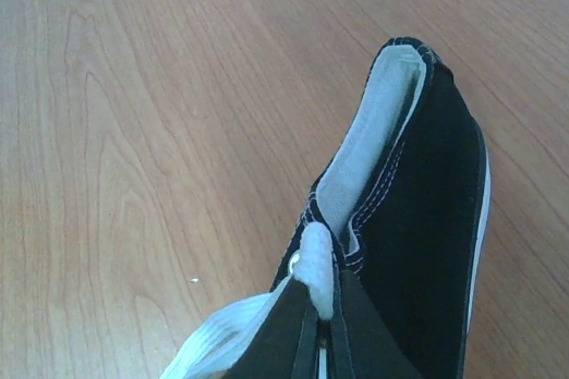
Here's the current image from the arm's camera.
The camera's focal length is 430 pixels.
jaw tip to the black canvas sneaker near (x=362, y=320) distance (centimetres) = 3
